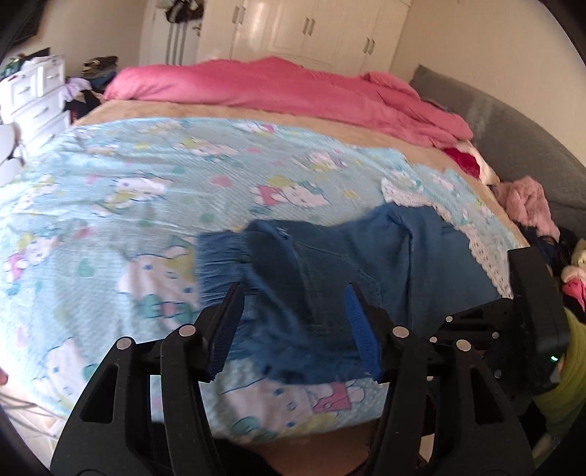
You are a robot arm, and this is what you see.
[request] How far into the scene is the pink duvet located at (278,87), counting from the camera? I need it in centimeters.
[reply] 65.3 centimeters
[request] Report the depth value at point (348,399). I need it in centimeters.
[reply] 15.8 centimeters
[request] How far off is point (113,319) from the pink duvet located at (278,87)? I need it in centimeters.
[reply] 77.6 centimeters
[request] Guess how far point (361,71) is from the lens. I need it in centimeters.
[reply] 222.7 centimeters
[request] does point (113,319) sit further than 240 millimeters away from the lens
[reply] nope
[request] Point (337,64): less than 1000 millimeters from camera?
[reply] nope
